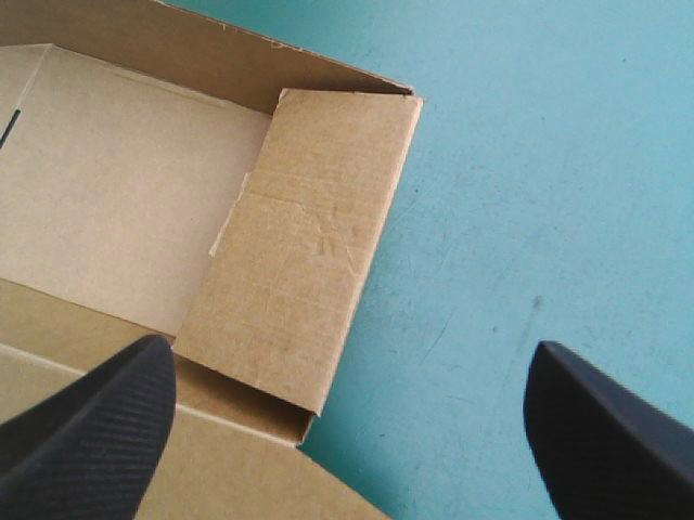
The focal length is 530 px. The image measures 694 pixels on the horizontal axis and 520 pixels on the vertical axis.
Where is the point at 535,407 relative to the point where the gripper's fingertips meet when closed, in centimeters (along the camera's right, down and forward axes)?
(4.0, 0.6, -0.5)

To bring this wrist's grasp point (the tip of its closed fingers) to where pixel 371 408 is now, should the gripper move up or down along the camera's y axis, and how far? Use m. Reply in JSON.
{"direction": "down", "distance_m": 0.086}

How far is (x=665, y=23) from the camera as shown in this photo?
44.2cm

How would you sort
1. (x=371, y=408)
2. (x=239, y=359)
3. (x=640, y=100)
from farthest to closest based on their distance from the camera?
(x=640, y=100), (x=371, y=408), (x=239, y=359)

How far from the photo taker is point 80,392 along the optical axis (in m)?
0.09

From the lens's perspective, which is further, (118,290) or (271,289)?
(118,290)

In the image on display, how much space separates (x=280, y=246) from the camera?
28.7 cm

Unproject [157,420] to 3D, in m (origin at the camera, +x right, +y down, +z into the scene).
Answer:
(-0.039, 0.039, 0.112)

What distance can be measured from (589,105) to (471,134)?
98mm

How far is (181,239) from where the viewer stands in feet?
1.26

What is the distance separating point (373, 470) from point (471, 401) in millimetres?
81

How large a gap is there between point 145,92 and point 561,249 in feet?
1.09

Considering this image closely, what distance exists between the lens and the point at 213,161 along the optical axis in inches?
15.66

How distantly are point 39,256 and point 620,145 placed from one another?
43.5cm

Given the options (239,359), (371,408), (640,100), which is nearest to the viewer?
(239,359)

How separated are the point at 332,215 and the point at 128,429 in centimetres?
19.1

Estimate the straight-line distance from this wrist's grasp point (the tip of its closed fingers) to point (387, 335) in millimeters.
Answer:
258

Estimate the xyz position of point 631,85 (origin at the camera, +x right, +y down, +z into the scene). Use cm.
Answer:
(22.6, -11.9, 42.8)

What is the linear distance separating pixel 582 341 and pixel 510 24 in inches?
9.97

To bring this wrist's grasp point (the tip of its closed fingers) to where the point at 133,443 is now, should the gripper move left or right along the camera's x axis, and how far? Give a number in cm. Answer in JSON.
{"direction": "left", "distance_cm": 4.1}

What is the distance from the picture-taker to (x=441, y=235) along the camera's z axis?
15.50 inches

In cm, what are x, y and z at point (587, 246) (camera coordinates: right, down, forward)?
(17.8, 0.9, 39.7)

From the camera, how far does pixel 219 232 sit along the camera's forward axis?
1.232 ft

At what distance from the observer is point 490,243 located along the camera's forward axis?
394 millimetres

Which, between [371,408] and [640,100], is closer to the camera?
[371,408]

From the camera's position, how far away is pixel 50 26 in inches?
14.69

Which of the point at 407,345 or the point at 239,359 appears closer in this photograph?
the point at 239,359
